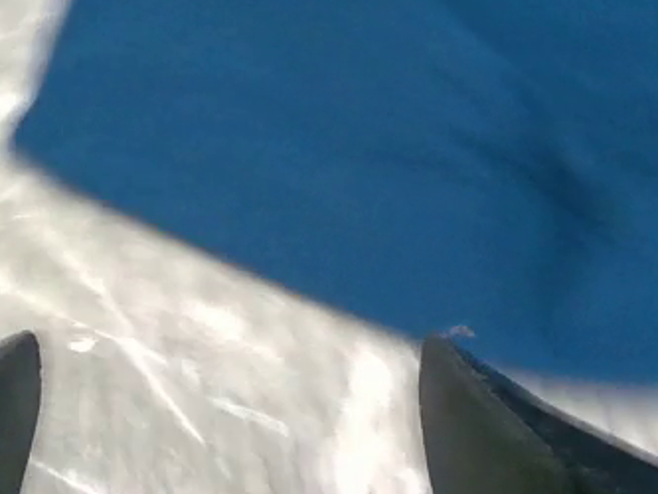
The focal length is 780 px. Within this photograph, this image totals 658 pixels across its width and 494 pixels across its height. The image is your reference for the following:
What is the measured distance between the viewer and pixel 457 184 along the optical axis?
0.24 m

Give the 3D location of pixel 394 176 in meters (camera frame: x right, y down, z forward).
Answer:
(0.020, -0.022, 0.246)

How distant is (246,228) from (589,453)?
0.570 ft

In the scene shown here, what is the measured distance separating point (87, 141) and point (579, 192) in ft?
0.52

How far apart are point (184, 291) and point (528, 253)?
11.2cm

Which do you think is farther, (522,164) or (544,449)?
(522,164)

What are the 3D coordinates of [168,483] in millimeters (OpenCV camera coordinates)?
(-55, 82, 263)

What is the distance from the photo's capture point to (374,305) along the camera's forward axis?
25.3 centimetres

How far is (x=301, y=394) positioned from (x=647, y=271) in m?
0.12

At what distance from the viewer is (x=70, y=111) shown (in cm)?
25.2

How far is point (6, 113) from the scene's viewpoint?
25.9cm

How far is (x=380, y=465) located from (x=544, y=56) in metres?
0.14

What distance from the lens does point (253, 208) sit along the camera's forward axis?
252 mm

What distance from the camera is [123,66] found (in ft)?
0.82

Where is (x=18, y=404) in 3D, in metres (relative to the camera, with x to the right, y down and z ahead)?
(-0.054, 0.027, 0.130)

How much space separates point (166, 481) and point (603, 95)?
19.3cm

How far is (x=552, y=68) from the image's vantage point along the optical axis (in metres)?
0.26

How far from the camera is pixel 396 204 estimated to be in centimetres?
24.6

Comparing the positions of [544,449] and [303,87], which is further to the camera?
[303,87]

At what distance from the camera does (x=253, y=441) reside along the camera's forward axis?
264 mm
